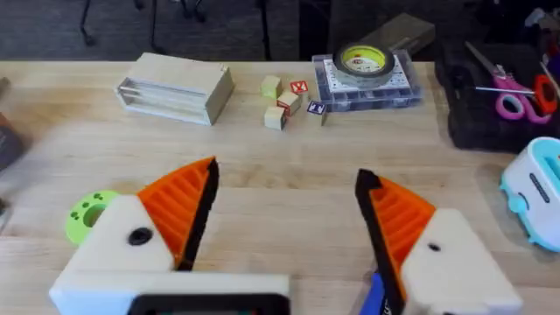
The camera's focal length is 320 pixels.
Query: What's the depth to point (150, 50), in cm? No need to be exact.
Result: 225
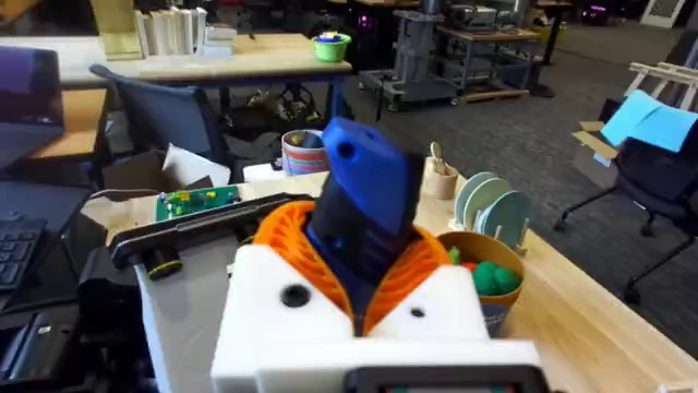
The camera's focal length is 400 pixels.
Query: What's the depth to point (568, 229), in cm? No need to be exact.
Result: 243
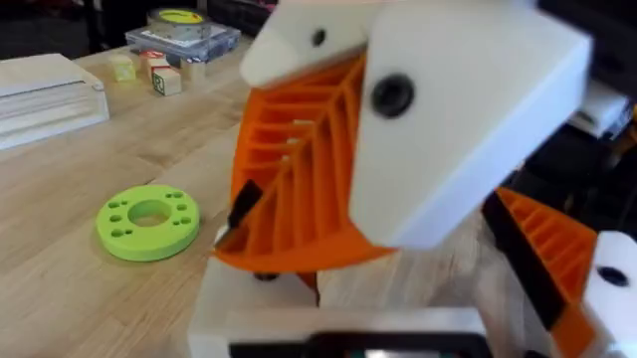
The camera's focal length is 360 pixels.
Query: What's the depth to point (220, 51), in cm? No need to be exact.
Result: 72
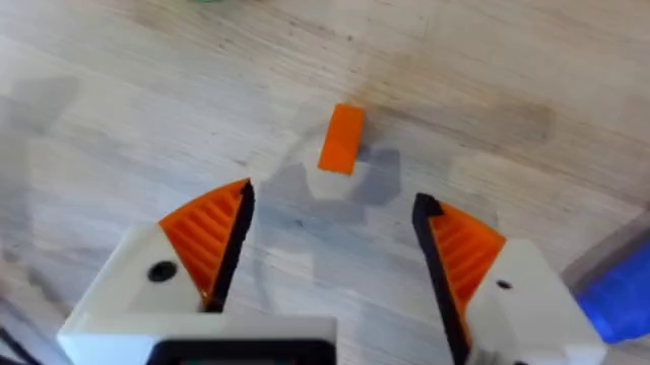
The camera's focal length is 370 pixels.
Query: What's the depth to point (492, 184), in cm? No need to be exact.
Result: 28
